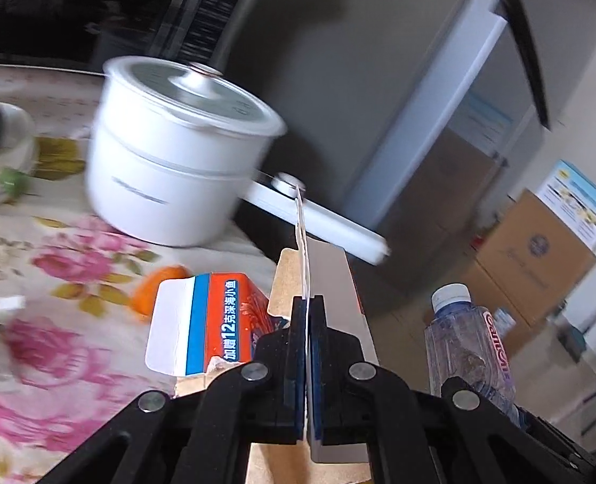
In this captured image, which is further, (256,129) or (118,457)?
(256,129)

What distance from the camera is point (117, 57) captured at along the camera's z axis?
39.0 centimetres

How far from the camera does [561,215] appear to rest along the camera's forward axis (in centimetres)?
75.9

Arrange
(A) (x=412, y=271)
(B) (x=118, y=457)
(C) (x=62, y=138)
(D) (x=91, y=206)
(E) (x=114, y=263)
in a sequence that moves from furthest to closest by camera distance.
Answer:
(A) (x=412, y=271) > (C) (x=62, y=138) > (D) (x=91, y=206) > (E) (x=114, y=263) > (B) (x=118, y=457)

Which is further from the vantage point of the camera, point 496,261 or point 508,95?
point 496,261

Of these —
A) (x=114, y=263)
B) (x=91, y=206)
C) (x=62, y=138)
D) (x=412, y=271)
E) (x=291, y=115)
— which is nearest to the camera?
(x=114, y=263)

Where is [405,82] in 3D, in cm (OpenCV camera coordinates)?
(16.0, -23.6, 42.9)

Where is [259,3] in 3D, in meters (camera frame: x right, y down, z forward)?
(-0.103, -0.598, 0.666)

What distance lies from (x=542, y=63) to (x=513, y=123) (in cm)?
15.8

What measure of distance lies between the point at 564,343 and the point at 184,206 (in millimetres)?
2560

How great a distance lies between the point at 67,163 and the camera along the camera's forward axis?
1.301 feet

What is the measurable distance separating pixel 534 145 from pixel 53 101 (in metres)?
1.262

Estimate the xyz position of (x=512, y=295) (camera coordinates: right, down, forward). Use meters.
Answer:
(0.673, 0.177, 0.870)

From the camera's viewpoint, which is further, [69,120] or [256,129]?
[69,120]

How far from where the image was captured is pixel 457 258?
3.893 ft

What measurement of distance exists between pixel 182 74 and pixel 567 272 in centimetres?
105.9

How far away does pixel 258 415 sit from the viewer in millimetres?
71

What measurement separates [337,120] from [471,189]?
0.381 meters

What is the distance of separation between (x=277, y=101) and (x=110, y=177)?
0.413m

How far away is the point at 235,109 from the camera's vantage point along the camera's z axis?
0.370m

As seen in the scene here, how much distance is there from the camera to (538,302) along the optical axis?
2.605 feet

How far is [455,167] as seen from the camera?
1.719ft

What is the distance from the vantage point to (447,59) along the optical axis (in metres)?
0.377
